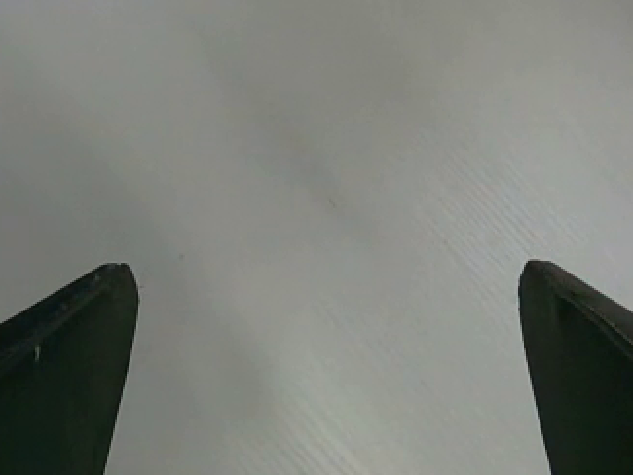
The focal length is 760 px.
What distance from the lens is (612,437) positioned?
0.337ft

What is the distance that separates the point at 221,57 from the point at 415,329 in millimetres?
184

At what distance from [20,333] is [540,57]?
0.407 metres

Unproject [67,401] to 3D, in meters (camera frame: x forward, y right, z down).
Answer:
(0.115, -0.037, 0.024)

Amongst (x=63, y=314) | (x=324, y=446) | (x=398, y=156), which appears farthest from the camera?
(x=398, y=156)

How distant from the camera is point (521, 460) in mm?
416

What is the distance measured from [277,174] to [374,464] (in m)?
0.161

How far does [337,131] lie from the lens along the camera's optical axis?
425 millimetres

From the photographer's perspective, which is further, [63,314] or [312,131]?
[312,131]

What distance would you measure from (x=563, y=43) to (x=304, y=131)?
0.173 metres

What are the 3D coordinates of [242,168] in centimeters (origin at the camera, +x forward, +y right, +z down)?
(41.3, -4.0, -3.8)

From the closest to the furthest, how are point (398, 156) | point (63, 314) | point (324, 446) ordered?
point (63, 314) → point (324, 446) → point (398, 156)

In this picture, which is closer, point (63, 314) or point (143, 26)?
point (63, 314)

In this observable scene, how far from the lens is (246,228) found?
1.340ft

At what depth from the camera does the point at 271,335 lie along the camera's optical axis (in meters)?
0.403

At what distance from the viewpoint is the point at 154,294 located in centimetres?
39.6

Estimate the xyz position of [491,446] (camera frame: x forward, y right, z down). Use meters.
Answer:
(0.414, 0.094, 0.112)

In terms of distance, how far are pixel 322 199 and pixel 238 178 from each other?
4.7 centimetres

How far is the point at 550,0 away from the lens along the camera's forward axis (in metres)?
0.460

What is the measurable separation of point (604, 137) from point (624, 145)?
0.013 m

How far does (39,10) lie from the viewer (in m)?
0.406

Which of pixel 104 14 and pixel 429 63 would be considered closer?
pixel 104 14

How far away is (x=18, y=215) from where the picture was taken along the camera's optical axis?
0.389 metres
